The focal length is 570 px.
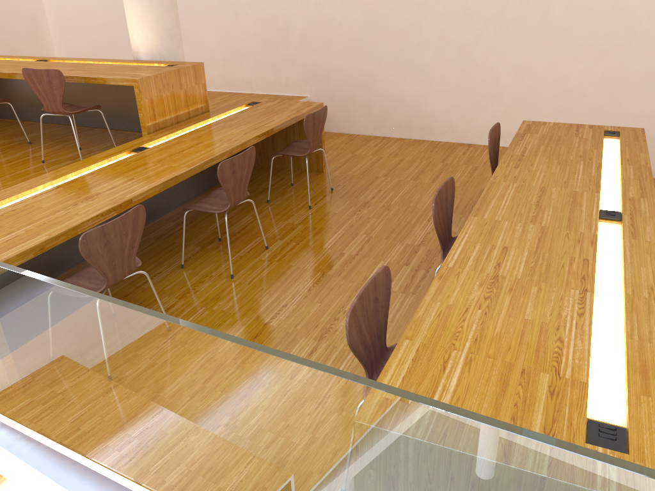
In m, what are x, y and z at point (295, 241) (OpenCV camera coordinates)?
(-0.21, -0.02, 3.74)

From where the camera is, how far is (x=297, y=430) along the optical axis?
1.45 meters

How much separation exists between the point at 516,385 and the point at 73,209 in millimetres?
2201

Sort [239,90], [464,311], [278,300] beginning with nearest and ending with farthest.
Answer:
[464,311]
[278,300]
[239,90]

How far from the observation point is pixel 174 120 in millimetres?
4249

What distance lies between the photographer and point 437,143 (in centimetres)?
569

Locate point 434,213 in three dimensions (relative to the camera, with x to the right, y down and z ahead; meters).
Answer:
(0.46, -0.14, 2.45)

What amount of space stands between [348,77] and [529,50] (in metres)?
1.78

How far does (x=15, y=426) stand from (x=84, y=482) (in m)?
0.38

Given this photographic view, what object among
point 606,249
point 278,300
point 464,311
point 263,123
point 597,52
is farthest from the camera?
point 597,52

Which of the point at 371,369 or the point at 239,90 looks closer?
the point at 371,369

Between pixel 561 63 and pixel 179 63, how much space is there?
3.28 metres

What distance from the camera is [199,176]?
454 centimetres

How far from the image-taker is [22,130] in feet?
17.0

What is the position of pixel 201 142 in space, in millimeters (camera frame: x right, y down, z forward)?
(-835, -678, 3749)

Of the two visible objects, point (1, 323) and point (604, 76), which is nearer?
point (1, 323)

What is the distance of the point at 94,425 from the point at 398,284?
1.76 meters

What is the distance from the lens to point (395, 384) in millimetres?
1515

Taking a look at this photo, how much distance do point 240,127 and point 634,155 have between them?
8.35 feet

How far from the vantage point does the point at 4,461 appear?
242 centimetres

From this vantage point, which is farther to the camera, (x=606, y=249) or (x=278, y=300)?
(x=278, y=300)

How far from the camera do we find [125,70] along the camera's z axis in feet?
13.9

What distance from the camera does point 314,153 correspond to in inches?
195
